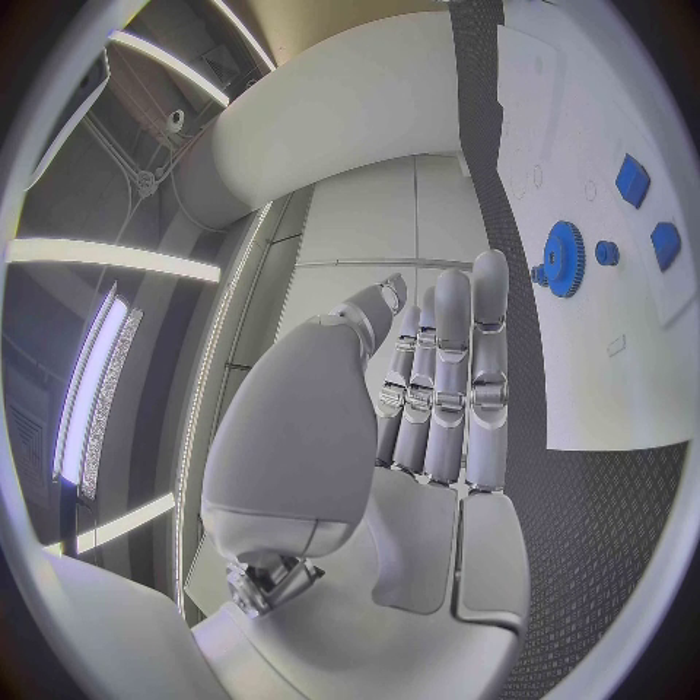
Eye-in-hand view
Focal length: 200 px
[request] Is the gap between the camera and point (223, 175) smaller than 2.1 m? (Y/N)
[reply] Y
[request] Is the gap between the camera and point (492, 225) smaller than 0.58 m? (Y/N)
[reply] Y
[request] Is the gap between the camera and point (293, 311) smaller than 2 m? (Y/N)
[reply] Y
